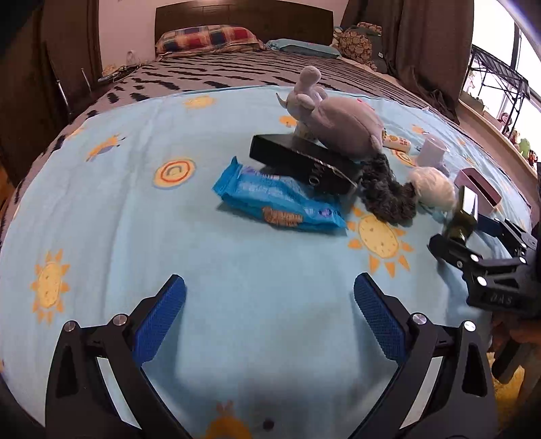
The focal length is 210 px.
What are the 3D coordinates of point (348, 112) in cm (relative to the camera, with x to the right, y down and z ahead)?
(6.8, -9.2, 15.6)

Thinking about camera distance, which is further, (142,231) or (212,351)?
(142,231)

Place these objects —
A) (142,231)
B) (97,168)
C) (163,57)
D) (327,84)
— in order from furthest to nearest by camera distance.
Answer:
(163,57) → (327,84) → (97,168) → (142,231)

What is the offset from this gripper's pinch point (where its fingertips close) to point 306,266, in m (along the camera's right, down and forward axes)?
(0.023, -0.003, -0.002)

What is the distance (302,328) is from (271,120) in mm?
257

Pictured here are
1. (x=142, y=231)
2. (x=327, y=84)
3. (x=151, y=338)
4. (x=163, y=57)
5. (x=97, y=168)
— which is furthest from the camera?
(x=163, y=57)

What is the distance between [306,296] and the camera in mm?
116

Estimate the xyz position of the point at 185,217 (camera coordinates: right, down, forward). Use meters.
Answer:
(-0.063, 0.000, 0.147)

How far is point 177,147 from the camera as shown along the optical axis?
21.1 cm

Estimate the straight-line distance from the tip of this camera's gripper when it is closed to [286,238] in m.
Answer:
0.03

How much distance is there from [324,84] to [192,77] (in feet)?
1.34

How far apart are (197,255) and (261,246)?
0.04m

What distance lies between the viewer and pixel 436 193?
15.1cm

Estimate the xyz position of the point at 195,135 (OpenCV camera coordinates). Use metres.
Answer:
(-0.093, -0.102, 0.231)

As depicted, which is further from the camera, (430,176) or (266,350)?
(430,176)

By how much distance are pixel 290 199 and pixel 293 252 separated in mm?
36

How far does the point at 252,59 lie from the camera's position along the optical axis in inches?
29.38

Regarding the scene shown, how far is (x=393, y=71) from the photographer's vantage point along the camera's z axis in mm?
1011

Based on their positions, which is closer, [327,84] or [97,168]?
[97,168]

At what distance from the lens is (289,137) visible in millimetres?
182

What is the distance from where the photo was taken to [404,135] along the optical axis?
279mm

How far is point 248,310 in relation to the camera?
10.9 centimetres

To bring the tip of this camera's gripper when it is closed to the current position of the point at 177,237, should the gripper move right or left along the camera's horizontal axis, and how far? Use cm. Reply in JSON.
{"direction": "left", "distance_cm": 6.5}

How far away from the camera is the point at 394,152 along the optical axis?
0.24m

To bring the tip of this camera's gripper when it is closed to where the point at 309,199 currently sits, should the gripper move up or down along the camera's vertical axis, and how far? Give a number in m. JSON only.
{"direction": "up", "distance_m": 0.048}

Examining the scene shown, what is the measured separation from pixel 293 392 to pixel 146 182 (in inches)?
7.94

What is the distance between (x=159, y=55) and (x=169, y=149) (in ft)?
4.11
